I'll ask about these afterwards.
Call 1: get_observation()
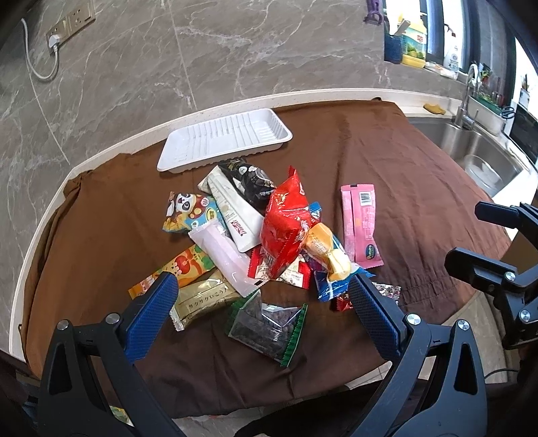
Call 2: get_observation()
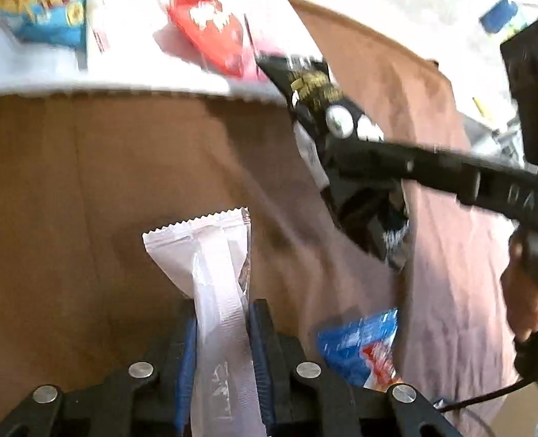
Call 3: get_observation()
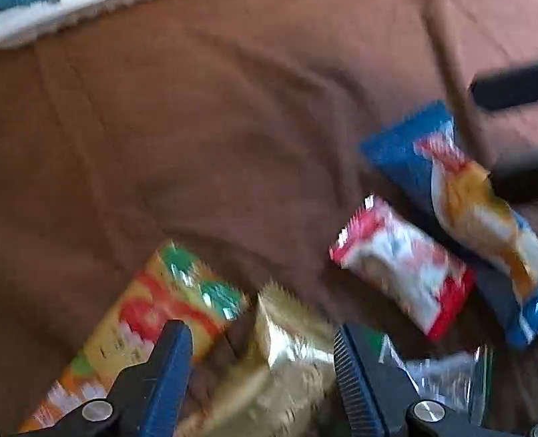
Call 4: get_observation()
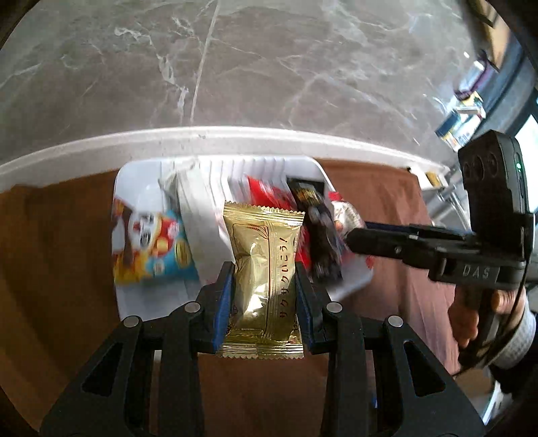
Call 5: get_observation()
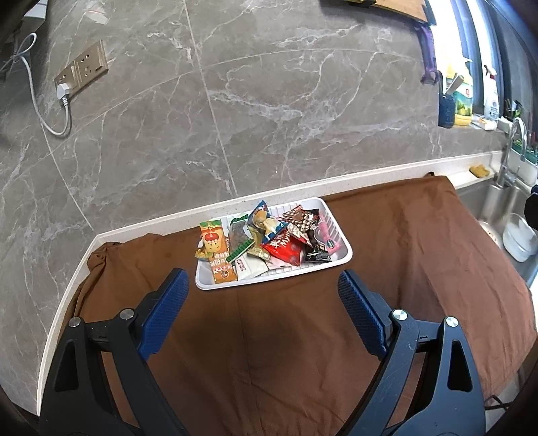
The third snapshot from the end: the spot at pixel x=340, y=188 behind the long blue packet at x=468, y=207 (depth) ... 1.7 inches
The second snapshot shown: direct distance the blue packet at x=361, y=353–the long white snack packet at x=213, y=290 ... 5.3 inches
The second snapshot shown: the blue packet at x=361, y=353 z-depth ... 8.0 inches
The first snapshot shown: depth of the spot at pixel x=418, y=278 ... 8.2 inches
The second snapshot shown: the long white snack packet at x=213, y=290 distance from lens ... 4.9 inches
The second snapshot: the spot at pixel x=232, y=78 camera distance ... 9.8 inches
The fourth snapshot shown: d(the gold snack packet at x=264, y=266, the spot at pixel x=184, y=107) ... 7.0 inches
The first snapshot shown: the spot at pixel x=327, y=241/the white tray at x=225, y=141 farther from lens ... The white tray at x=225, y=141
